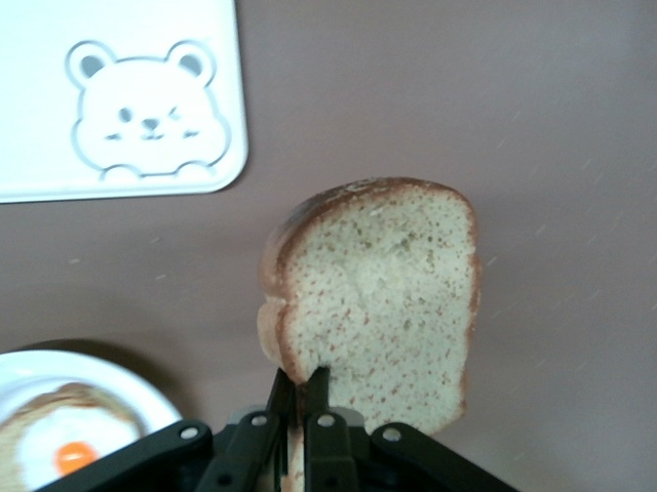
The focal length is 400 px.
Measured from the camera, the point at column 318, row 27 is 30 cm away.
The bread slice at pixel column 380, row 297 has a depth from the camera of 16 cm.
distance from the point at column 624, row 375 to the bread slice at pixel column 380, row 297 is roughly 43 cm
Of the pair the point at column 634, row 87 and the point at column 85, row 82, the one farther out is the point at column 634, row 87.
